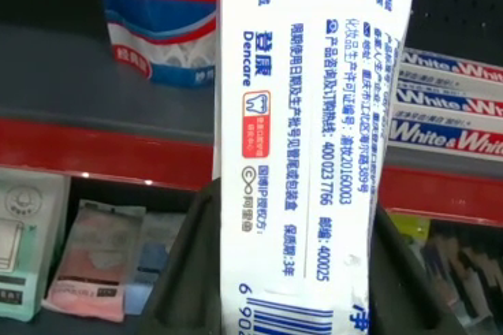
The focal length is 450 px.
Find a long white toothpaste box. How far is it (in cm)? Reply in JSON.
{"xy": [454, 122], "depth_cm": 37.0}
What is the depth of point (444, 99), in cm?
37.1
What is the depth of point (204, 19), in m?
0.371
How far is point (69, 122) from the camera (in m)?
0.353
